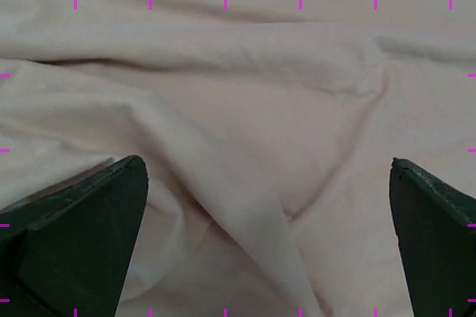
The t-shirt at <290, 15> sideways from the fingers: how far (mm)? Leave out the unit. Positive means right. 10
